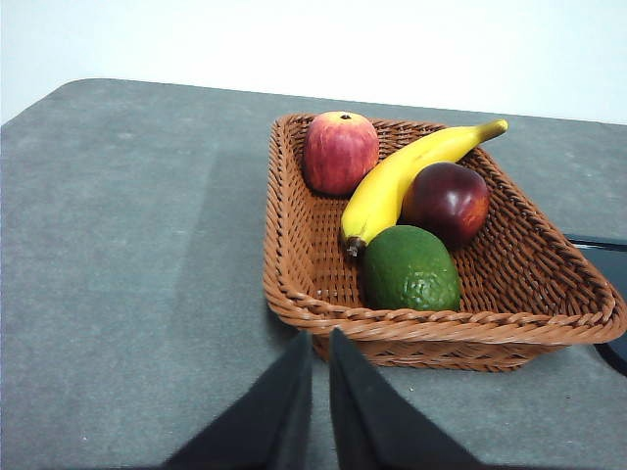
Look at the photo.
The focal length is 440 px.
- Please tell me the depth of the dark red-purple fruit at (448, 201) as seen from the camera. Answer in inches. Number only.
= 12.9
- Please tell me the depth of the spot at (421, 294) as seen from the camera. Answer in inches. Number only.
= 9.5
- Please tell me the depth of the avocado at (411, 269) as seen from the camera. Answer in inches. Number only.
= 9.9
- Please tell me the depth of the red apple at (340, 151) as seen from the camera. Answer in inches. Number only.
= 14.9
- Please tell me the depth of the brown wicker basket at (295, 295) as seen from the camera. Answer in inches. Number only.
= 8.5
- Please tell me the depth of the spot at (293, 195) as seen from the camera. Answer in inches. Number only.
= 13.2
